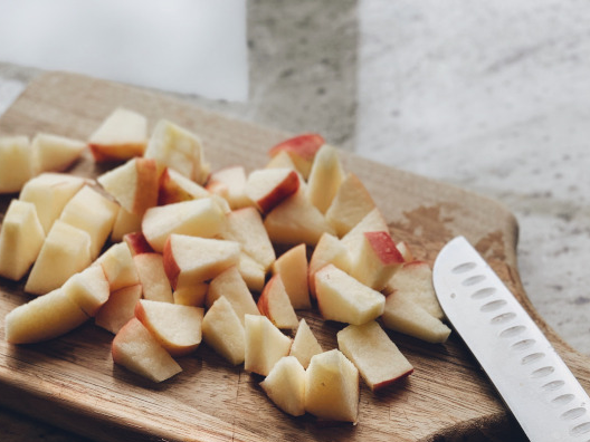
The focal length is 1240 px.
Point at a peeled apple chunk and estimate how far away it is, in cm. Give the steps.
Location: (44, 318)
Edge pixels: (6, 330), (78, 307)
Size in the image = √((78 − 6)² + (330 − 307)²) = 76 px
Physical size ≈ 3.4 cm
Distance from the camera = focal length × physical size ÷ size in the image = 1240 × 3.4 ÷ 76 = 55.5 cm
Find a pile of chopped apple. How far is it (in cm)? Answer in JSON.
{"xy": [212, 259], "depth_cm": 56.1}
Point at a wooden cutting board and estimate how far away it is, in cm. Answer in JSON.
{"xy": [226, 401], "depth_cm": 54.1}
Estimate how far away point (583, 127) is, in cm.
71.2
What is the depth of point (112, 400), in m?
0.538
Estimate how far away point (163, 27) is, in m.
0.769
